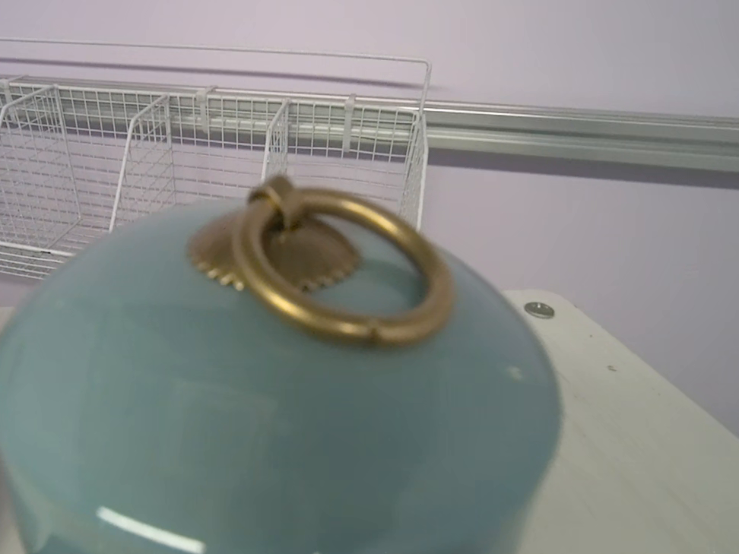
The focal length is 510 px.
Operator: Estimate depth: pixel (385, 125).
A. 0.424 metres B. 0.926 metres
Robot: A.
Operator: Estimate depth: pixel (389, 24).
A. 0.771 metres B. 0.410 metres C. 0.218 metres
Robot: B.
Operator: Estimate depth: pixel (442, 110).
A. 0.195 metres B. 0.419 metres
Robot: B.
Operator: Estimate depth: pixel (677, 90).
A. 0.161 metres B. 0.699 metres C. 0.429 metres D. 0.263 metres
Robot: C.
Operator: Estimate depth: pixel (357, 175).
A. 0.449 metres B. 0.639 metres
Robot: A.
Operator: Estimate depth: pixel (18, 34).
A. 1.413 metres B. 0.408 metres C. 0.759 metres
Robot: B.
